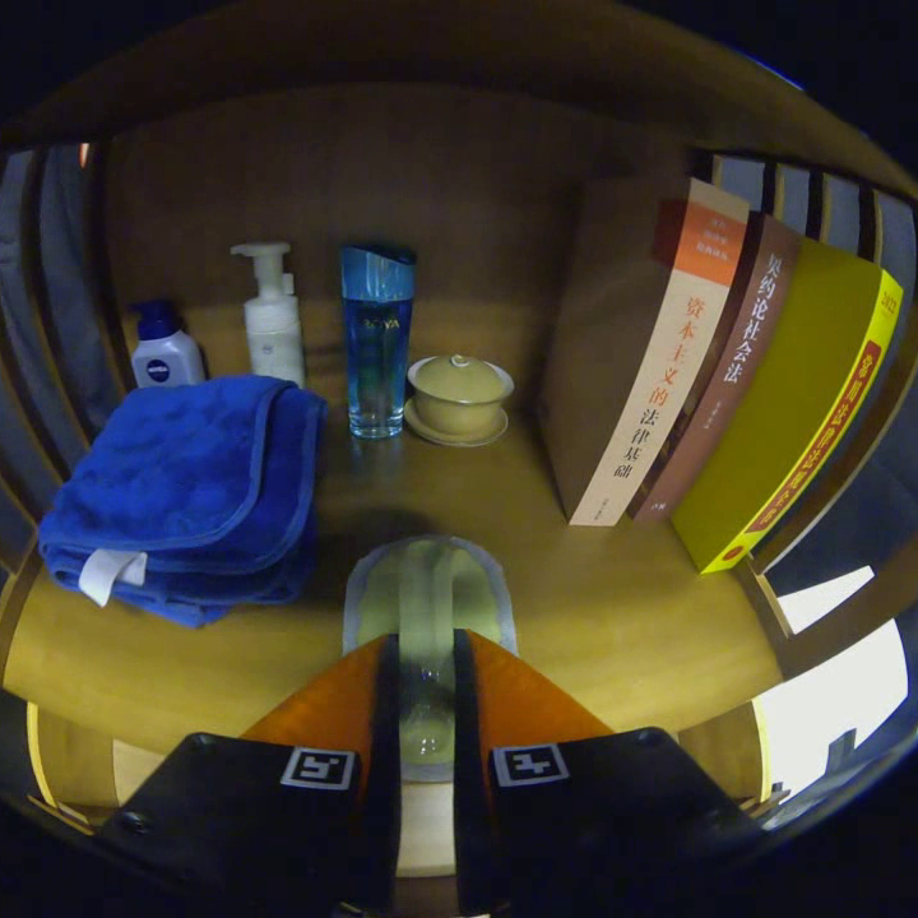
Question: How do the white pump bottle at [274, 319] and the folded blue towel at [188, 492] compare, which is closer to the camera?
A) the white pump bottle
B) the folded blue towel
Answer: B

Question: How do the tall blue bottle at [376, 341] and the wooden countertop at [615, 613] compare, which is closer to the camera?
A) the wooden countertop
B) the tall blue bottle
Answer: A

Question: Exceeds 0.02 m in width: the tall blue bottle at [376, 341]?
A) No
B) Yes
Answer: B

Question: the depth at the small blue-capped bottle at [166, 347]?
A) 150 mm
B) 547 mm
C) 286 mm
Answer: C

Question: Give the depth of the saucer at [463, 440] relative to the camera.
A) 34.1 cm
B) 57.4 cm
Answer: A

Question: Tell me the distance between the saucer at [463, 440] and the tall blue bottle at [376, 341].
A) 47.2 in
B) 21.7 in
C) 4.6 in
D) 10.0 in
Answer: C

